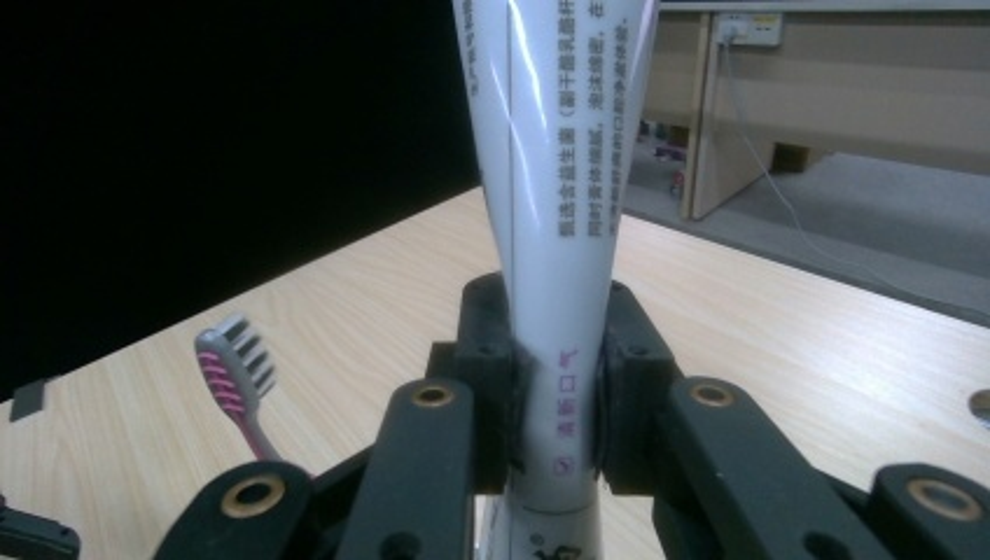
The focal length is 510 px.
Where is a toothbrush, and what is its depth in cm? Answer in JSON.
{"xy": [232, 355], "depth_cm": 14.2}
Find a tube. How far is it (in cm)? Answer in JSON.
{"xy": [545, 99], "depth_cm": 6.9}
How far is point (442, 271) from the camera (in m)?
0.507
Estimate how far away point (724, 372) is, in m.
0.355
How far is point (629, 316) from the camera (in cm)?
8.4
